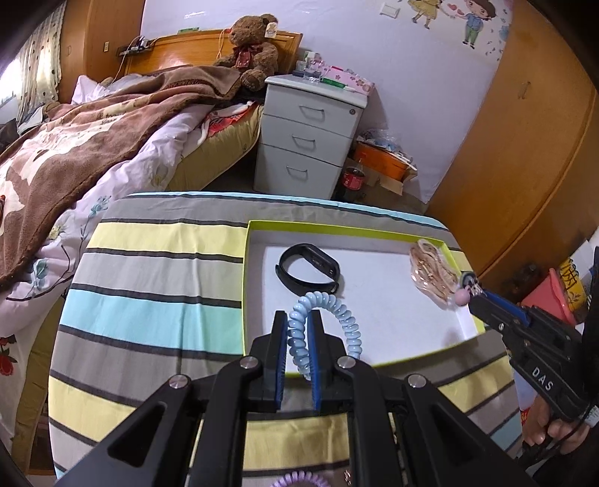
**Looking at the black wristband, how wide is it?**
67 mm

**Figure out whether the white two-drawer nightstand or the green-rimmed box is nearer the camera.**
The green-rimmed box

**Tell me the distance from the camera to the black wristband.**
243 mm

**From the black wristband near <310, 252>, how far is the white two-drawer nightstand near <309, 120>?**
772 mm

